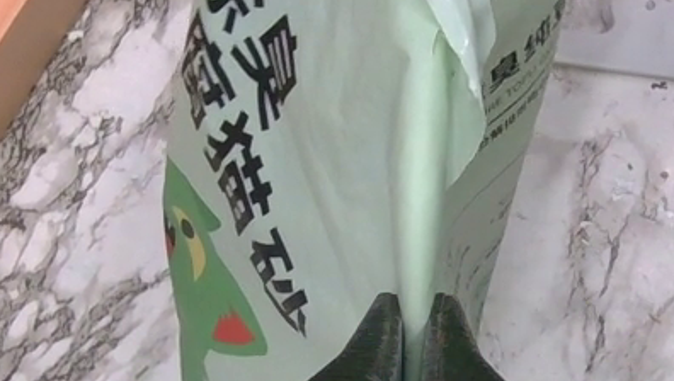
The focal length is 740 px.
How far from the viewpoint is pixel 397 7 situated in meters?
0.14

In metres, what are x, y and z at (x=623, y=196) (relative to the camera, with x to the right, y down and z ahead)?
(0.158, 0.003, 0.387)

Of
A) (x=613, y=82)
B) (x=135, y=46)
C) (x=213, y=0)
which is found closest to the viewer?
(x=213, y=0)

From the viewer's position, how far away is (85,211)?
41.1cm

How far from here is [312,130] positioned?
0.534 ft

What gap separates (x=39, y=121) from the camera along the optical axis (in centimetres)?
42.7

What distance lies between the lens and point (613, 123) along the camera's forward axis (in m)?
0.40

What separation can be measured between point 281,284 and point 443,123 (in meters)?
0.07

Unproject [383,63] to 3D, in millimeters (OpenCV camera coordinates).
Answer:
(9, -24, 139)

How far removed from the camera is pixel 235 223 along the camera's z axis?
0.20 metres

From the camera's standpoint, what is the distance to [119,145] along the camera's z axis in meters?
0.42

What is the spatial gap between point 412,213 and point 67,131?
1.096 feet

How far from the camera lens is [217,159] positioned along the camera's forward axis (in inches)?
7.84

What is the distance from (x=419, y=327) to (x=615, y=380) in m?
0.28

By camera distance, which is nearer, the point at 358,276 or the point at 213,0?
the point at 358,276

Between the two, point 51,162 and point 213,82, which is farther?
point 51,162

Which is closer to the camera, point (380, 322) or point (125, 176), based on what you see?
point (380, 322)

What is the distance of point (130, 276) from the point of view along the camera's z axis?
400 mm

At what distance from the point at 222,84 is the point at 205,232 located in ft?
0.15

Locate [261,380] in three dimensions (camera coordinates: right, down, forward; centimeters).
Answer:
(-2.0, 5.3, 20.9)

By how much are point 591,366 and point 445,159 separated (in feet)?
0.91

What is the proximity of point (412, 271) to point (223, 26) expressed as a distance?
0.281 ft

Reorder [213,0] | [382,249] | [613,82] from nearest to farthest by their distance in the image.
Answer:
[382,249] → [213,0] → [613,82]
